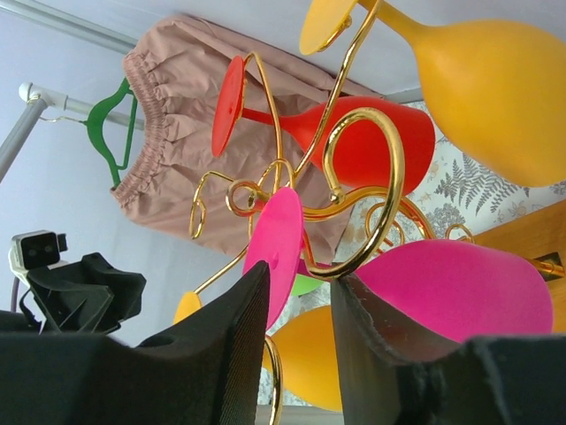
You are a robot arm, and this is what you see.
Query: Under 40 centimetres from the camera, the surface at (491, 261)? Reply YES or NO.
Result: YES
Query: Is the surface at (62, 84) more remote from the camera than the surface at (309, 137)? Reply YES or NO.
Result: YES
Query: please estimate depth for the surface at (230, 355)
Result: 7.2 centimetres
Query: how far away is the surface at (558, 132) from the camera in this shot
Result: 19.9 centimetres
